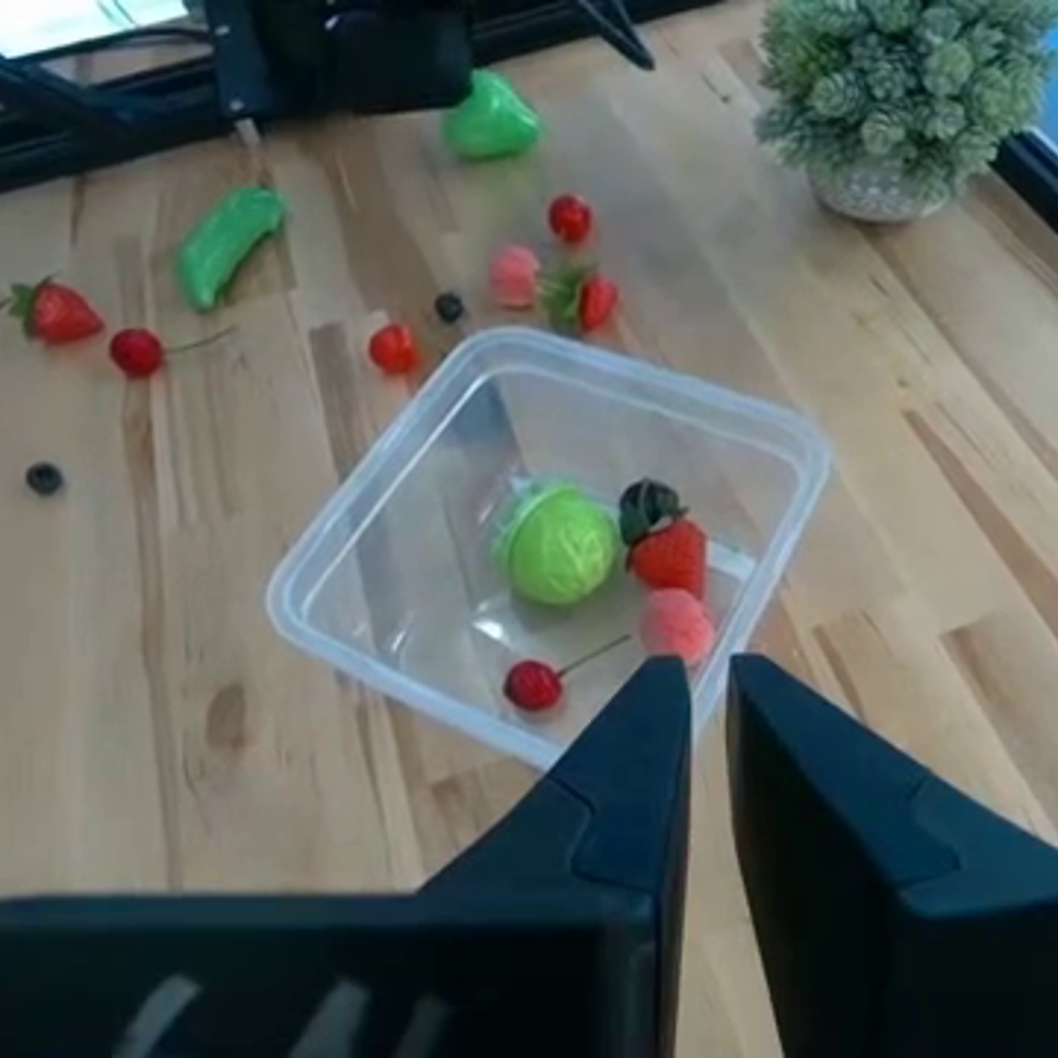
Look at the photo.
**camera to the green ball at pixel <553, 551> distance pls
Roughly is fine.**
15 in

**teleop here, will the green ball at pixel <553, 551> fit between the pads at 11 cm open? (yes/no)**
yes

